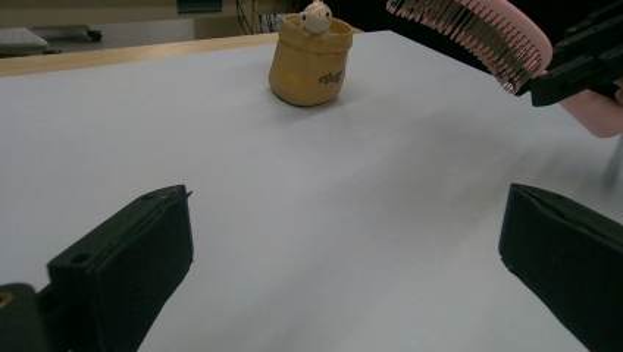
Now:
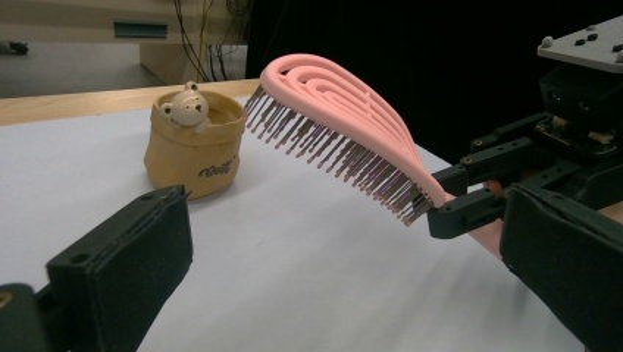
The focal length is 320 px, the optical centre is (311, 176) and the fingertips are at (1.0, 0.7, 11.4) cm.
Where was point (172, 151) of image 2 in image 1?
[300, 60]
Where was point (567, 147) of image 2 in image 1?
out of view
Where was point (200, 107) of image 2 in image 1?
[328, 15]
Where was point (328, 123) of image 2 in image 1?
out of view
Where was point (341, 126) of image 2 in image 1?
out of view
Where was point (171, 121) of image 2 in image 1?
[302, 29]
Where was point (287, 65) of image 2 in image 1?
out of view
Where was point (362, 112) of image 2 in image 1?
out of view
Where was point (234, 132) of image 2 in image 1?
[347, 44]
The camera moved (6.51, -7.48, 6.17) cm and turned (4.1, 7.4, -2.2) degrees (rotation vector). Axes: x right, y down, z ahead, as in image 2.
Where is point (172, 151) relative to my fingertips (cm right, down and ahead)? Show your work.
Match in image 1: (300, 60)
Lens distortion: small
With the camera's turn undone = (300, 60) rotated by (-4.1, -7.4, 2.2) degrees = (263, 83)
Disparity in x = 263 - 172 = 91 px
Pixels from centre = 263 - 311 = -48 px
Depth = (focal length × move right - pixels from centre × move ahead) / disparity = (320 × 6.51 - (-48) × 6.17) / 91 = (2083.2 - (-296.16)) / 91 = 2379.36 / 91 = 26.1 cm
Right of the camera = (x - centre x) × depth / focal length = (172 - 311) × 26.1 / 320 = -11.3 cm
Down from the camera = (y - centre y) × depth / focal length = (151 - 176) × 26.1 / 320 = -2.0 cm
Offset = (right, down, depth) - fingertips = (-11.3, -2.0, 26.1) - (1.0, 0.7, 11.4) = (-12.3, -2.7, 14.7) cm
Between the fingers? no
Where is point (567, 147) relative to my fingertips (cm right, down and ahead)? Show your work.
Match in image 1: out of view, so can't triangulate
Estimated depth ≈ 19.5 cm
Right of the camera ≈ 15.8 cm
Down from the camera ≈ -1.8 cm
Offset = (right, down, depth) - fingertips = (15.8, -1.8, 19.5) - (1.0, 0.7, 11.4) = (14.8, -2.5, 8.1) cm
Between the fingers? no
